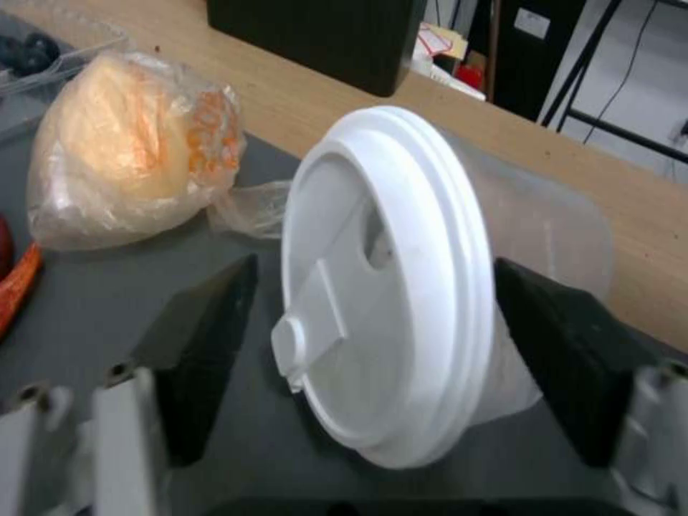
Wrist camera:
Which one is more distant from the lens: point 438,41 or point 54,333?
point 438,41
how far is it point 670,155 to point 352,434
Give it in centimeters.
262.7
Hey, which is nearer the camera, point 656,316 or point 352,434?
point 352,434
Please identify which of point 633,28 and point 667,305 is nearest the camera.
point 667,305
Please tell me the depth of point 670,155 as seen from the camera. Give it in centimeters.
193.6
